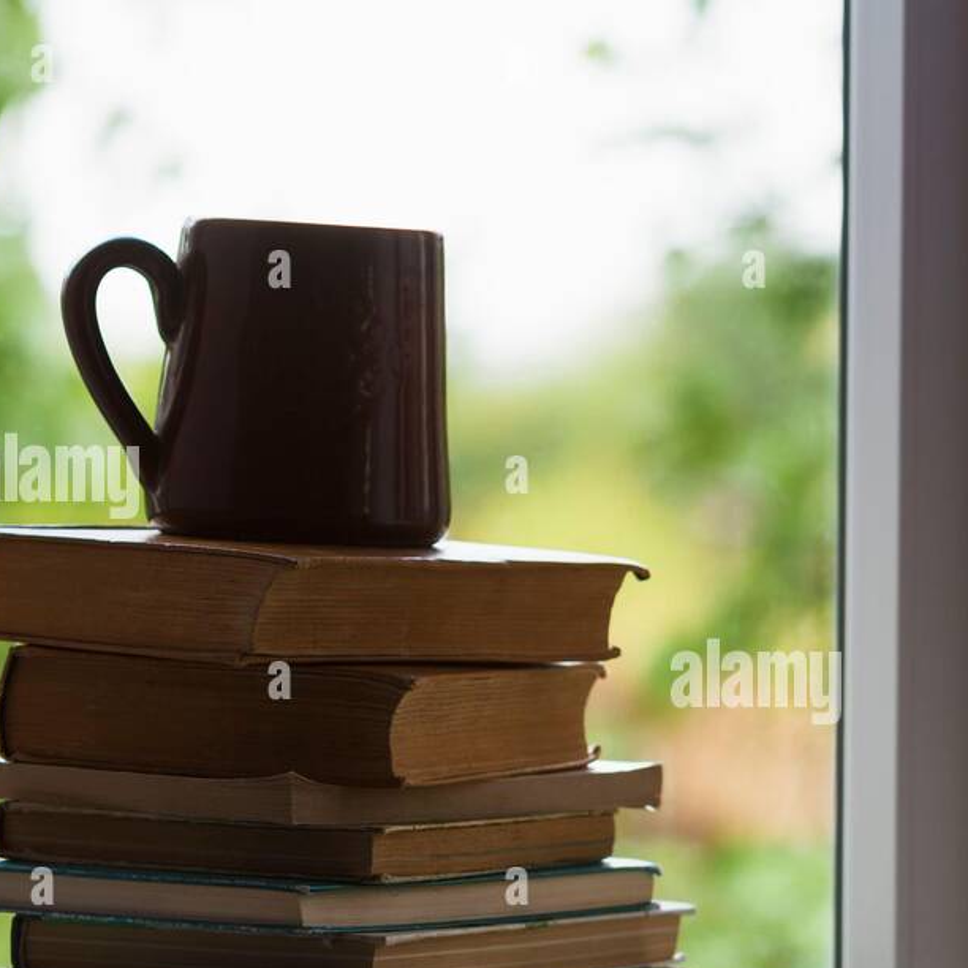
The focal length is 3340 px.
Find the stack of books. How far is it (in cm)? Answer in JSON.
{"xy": [294, 903], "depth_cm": 98.6}
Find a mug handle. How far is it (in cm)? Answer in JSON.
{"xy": [97, 348], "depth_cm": 103.2}
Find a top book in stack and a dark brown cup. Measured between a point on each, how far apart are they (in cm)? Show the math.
Top book in stack: at (282, 600), depth ≈ 97.7 cm
Dark brown cup: at (282, 381), depth ≈ 102.5 cm
Gap in the image plane ≈ 7.0 cm
Depth gap = 102.5 - 97.7 = 4.8 cm
Total distance = √(gap in the image plane² + depth gap²) = √(7.0² + 4.8²) = 8.5 cm
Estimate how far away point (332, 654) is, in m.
0.988
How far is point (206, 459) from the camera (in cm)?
102.7
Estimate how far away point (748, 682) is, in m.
1.218
